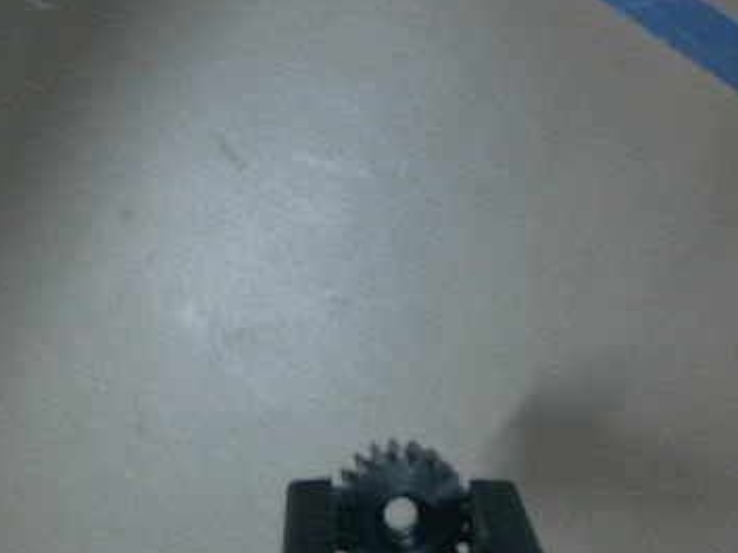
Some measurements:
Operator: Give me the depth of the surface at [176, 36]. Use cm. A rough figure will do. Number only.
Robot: 21
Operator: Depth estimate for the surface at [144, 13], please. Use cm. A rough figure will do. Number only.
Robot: 21
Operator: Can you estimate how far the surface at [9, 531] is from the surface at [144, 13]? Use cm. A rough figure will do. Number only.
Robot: 13
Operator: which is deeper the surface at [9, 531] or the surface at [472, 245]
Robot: surface at [9, 531]
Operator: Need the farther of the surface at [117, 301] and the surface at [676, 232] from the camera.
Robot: surface at [117, 301]
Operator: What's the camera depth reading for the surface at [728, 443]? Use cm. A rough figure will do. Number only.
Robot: 18
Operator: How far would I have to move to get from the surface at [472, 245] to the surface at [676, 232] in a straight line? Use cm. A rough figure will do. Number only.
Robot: 4
